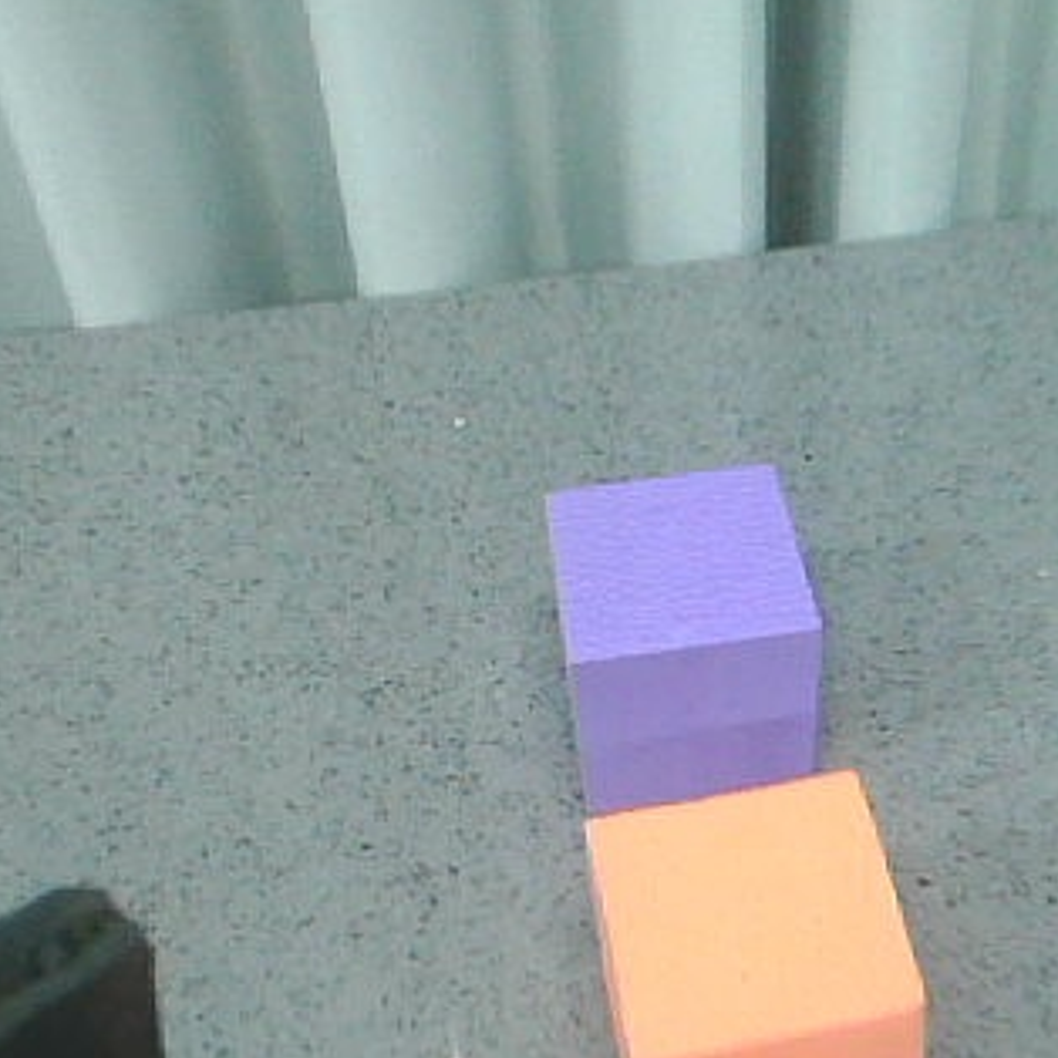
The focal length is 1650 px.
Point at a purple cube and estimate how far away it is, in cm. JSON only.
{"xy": [692, 628], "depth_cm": 38.6}
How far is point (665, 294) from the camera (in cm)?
58.0
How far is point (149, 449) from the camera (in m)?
0.52
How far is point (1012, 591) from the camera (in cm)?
47.9
